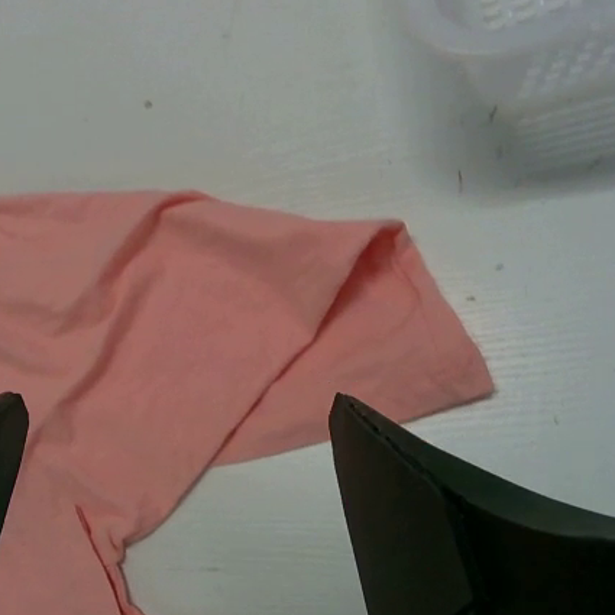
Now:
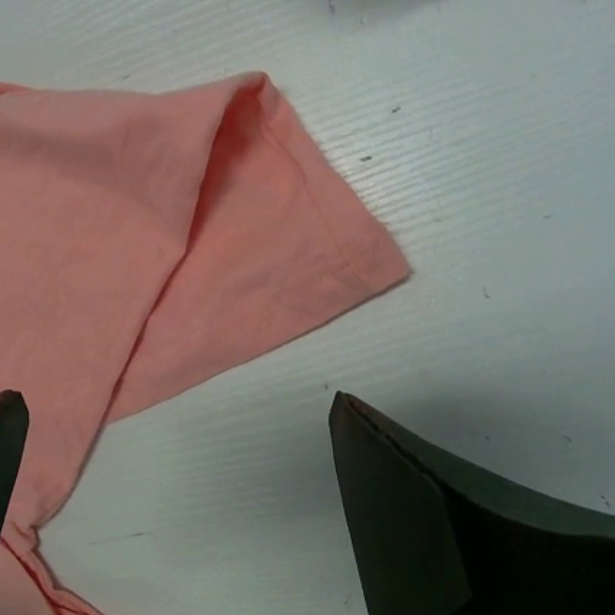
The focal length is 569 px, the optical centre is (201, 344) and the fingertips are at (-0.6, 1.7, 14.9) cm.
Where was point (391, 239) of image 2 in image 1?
[482, 361]
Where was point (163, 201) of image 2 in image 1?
[304, 298]
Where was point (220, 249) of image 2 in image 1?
[342, 343]
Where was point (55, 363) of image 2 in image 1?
[183, 406]
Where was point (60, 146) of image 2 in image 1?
[233, 243]
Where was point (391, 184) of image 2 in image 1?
[488, 321]
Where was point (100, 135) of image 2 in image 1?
[268, 241]
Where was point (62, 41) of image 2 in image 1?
[252, 173]
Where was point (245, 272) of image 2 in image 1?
[358, 364]
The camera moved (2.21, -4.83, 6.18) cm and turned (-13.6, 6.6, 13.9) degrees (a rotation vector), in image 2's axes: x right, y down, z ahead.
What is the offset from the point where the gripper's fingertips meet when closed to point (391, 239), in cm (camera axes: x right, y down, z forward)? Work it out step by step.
Same point in image 1: (482, 361)
Lens distortion: small
Without the rotation = (482, 361) rotated by (13.6, -6.6, -13.9) degrees = (393, 168)
Disparity in y = 168 - 239 = -71 px
Pixels from centre = 168 - 344 = -176 px
Depth = (focal length * move down - pixels from centre * move ahead) / disparity = (569 * (-4.83) - (-176) * 6.18) / (-71) = (-2748.27 - (-1087.68)) / (-71) = -1660.59 / (-71) = 23.4 cm
Right of the camera = (x - centre x) * depth / focal length = (391 - 201) * 23.4 / 569 = 7.8 cm
Down from the camera = (y - centre y) * depth / focal length = (239 - 344) * 23.4 / 569 = -4.3 cm
From the fingertips = (right, down, depth) - fingertips = (7.8, -4.3, 23.4) - (-0.6, 1.7, 14.9) = (8.4, -6.0, 8.5) cm
Between the fingers? no
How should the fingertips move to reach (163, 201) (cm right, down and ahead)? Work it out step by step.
Same point in image 1: (304, 298)
Lens distortion: small
Without the rotation = (304, 298) rotated by (13.6, -6.6, -13.9) degrees = (210, 143)
Disparity in y = 143 - 201 = -58 px
Pixels from centre = 143 - 344 = -201 px
Depth = (focal length * move down - pixels from centre * move ahead) / disparity = (569 * (-4.83) - (-201) * 6.18) / (-58) = (-2748.27 - (-1242.18)) / (-58) = -1506.09 / (-58) = 26.0 cm
Right of the camera = (x - centre x) * depth / focal length = (163 - 201) * 26.0 / 569 = -1.7 cm
Down from the camera = (y - centre y) * depth / focal length = (201 - 344) * 26.0 / 569 = -6.5 cm
From the fingertips = (right, down, depth) - fingertips = (-1.7, -6.5, 26.0) - (-0.6, 1.7, 14.9) = (-1.1, -8.2, 11.1) cm
Between the fingers? no
